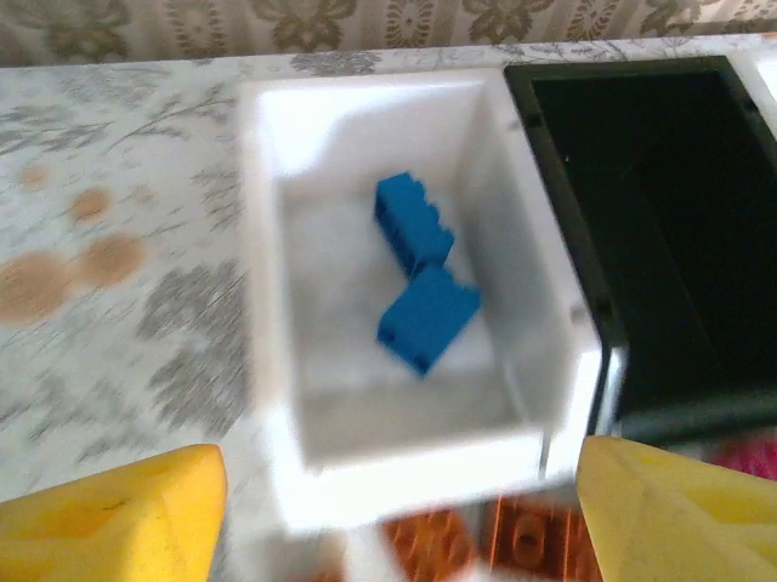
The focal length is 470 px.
<question>Is it false that the blue brick at (417, 327) is bigger than the white tray at (368, 441) in real life?</question>
<answer>Yes.</answer>
<question>Which way should the wrist camera pan, right or left, to push the patterned cloth at (130, 375) out of the image soonest?</question>
<answer>Right.</answer>
<question>If held right in front of the wrist camera, which would block less of the view, the white tray at (368, 441) or the blue brick at (417, 327)?</question>
<answer>The blue brick.</answer>
